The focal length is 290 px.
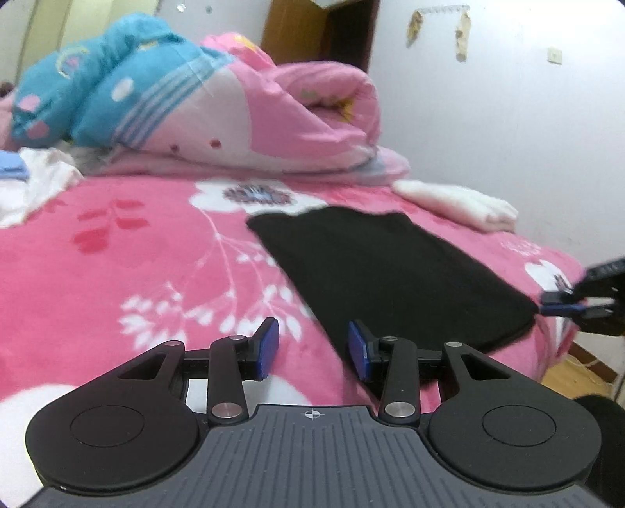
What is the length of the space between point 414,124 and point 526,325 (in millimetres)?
1771

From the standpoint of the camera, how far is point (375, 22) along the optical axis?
5.691 ft

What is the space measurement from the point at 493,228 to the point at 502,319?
421 millimetres

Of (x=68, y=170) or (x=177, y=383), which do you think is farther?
(x=68, y=170)

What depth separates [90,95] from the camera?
0.44 m

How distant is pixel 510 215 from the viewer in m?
0.58

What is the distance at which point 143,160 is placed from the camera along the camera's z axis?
1.697 feet

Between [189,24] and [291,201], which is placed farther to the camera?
[189,24]

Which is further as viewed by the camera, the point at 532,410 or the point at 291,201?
the point at 291,201

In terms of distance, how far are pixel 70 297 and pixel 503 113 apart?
170.5cm

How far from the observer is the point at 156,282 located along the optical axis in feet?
0.68

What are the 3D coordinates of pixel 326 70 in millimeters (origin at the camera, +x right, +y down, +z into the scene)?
(31, -450, 599)

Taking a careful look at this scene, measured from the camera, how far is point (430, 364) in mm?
93

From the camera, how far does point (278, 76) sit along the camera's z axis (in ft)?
1.92

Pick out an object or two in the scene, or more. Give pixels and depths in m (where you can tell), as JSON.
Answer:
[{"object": "folded white cloth", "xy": [461, 207], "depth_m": 0.569}, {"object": "folded black garment", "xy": [391, 274]}, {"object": "rolled pink-and-blue quilt", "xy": [195, 98], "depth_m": 0.448}]

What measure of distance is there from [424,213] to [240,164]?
1.330ft

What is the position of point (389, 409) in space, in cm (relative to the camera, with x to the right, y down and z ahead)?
(1.8, 3.6, 6.2)

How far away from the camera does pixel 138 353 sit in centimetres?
13.7
